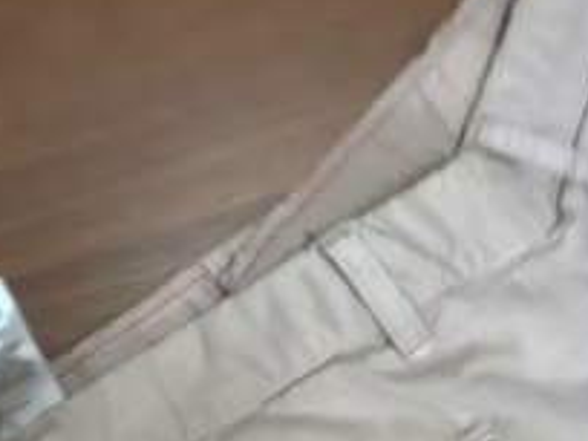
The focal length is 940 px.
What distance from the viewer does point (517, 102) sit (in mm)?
401

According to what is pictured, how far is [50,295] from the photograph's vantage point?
35.6 centimetres

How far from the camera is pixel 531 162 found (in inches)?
15.63

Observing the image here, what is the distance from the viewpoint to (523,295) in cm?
38.6

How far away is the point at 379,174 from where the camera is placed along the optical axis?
387 millimetres

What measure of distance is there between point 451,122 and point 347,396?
4.58 inches

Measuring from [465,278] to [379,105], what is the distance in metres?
0.076

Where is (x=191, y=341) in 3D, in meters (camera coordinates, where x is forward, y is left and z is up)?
(0.361, 0.040, -0.047)

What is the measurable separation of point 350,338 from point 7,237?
5.47 inches

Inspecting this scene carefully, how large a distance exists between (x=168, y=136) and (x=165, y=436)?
11.8 cm

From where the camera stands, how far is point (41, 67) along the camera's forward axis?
0.373 metres

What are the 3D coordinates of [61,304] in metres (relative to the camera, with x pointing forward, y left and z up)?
(0.356, 0.090, -0.032)

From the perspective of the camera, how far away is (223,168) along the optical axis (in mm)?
377

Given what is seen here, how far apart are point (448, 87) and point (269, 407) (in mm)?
146

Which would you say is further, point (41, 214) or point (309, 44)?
point (309, 44)

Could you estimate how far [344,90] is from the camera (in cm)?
39.1

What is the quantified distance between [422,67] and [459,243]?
2.84 inches

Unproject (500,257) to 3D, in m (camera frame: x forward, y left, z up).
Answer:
(0.387, -0.076, -0.015)

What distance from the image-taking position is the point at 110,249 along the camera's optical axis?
36.4 cm
